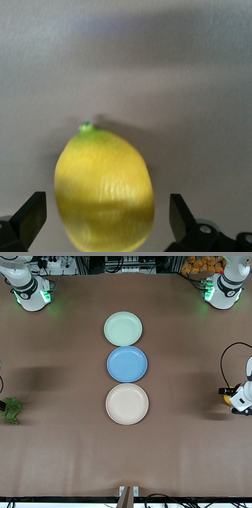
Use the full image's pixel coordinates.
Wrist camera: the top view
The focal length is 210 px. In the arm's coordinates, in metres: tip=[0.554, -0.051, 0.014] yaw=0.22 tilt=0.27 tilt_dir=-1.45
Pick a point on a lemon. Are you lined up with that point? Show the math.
Lemon: pixel (103, 189)
Going straight down, the gripper lands at: (109, 195)
Error right in the image ≈ 0.001 m
Error up in the image ≈ 0.037 m
Image right, in the arm's axes = (cos(yaw), sin(yaw)) = (cos(0.22), sin(0.22)) = (0.976, 0.218)
Image up, in the arm's axes = (-sin(yaw), cos(yaw)) = (-0.218, 0.976)
Move = error right · image right + error up · image up = 0.001 · (0.976, 0.218) + 0.037 · (-0.218, 0.976) = (-0.007, 0.036) m
Goal = tip + move = (0.554, -0.051) + (-0.007, 0.036) = (0.547, -0.015) m
Length of the move = √((-0.007)² + 0.036²) = 0.037 m
Lined up (within 0.02 m)? 0.037 ≥ 0.02, so no
